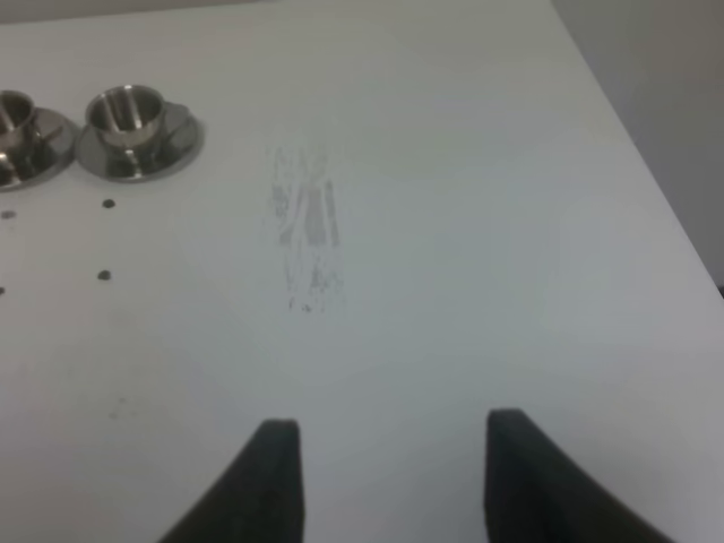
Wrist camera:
Q: the camera and the surface at 60,440 less than 0.19 m apart?
[a] Yes [b] No
A: [b] No
Q: How far into the scene is the surface at 57,57, counting from the camera?
[a] 0.631 m [b] 0.393 m [c] 0.245 m
A: [a] 0.631 m
Q: What's the camera's distance to the surface at 141,154?
[a] 0.781 m [b] 1.189 m [c] 0.513 m
A: [c] 0.513 m
